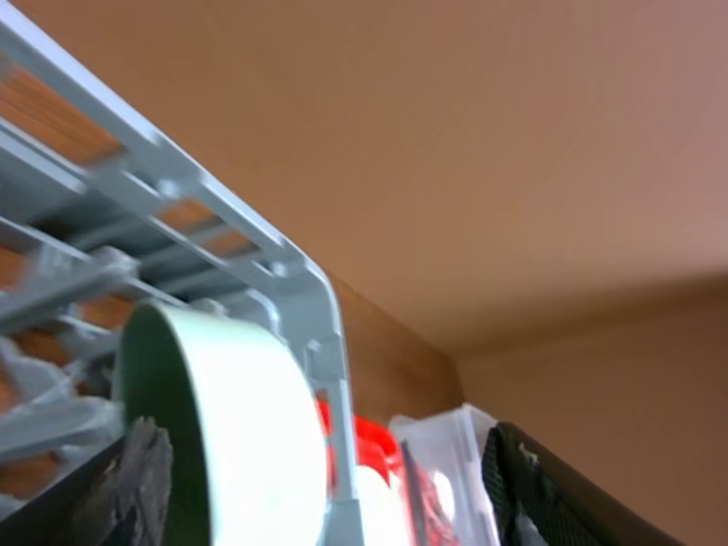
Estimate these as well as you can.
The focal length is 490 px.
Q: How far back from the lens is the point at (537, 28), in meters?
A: 0.326 m
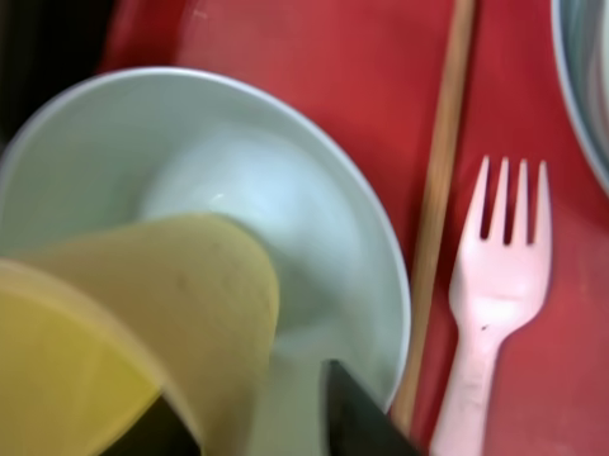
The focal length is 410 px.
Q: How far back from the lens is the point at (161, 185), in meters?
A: 0.136 m
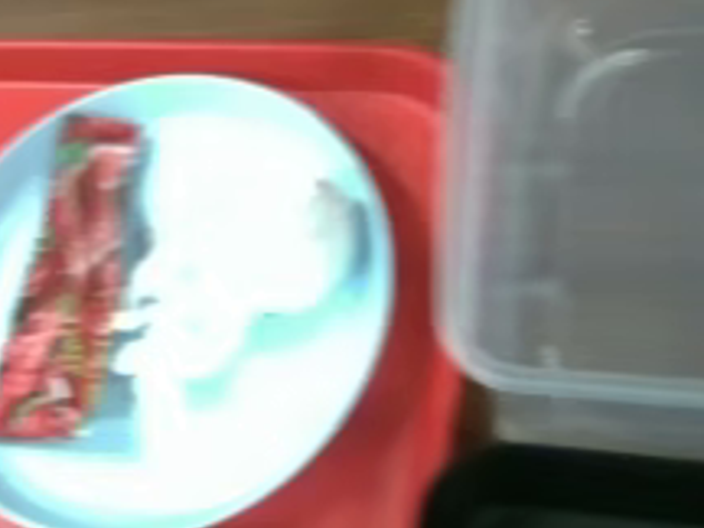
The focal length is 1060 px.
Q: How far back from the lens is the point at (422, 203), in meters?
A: 0.394 m
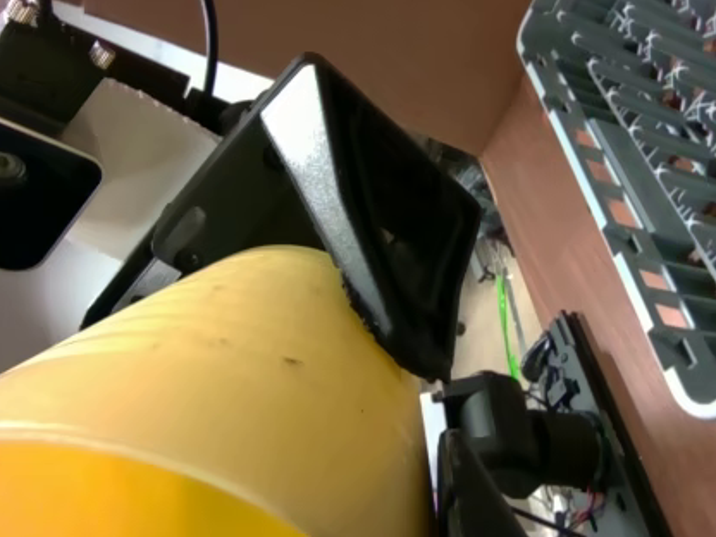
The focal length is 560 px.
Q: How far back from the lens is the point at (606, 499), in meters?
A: 0.444 m
